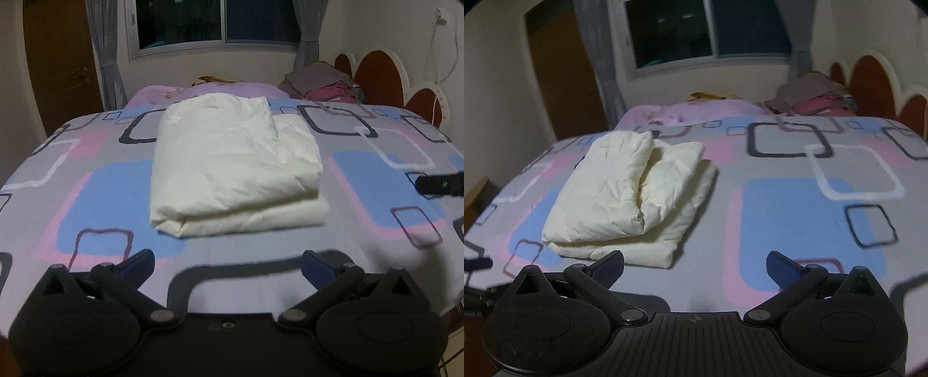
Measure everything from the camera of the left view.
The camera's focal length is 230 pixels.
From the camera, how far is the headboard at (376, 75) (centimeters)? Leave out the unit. 138.8
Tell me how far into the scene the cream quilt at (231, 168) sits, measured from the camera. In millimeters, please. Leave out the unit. 300
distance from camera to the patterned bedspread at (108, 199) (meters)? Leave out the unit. 0.391
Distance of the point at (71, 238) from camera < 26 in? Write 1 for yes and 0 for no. 1
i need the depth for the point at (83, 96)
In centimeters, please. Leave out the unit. 171.4
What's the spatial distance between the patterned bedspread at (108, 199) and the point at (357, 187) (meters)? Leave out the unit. 0.502
